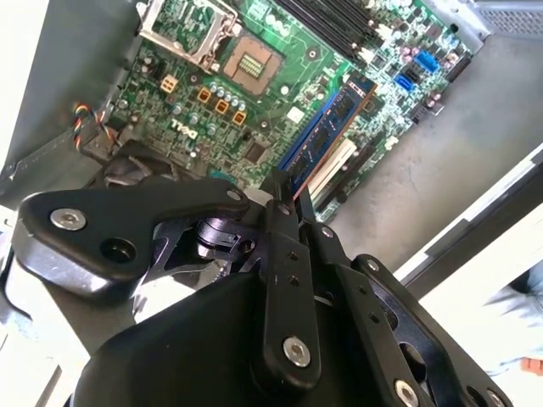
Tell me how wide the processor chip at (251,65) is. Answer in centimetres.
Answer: about 4 cm
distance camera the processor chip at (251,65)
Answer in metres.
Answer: about 0.29 m
